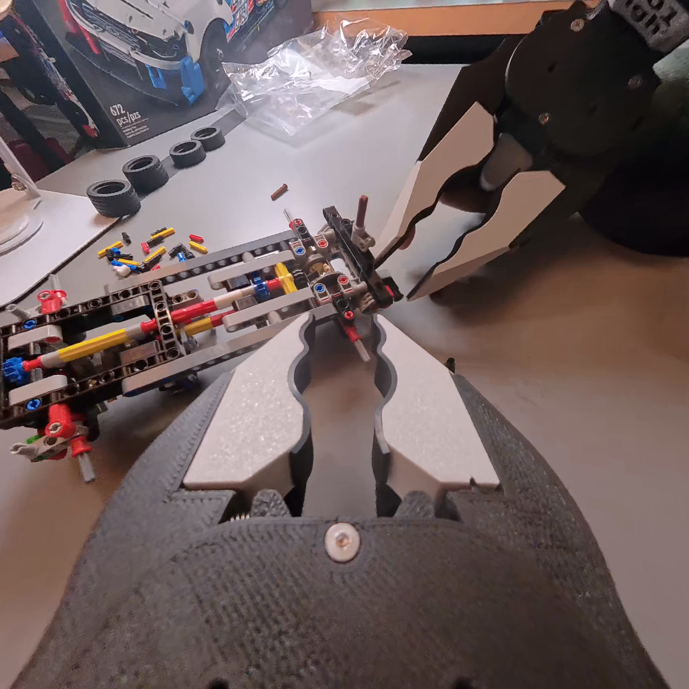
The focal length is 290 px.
distance from camera to point (158, 383) ... 150 mm
distance from camera to point (1, 187) ... 1115 mm
distance from camera to the lego chassis @ (179, 328) ... 170 mm
distance from camera to point (323, 99) ... 415 mm
distance from camera to point (539, 102) ... 151 mm
distance from camera to point (365, 475) ... 155 mm
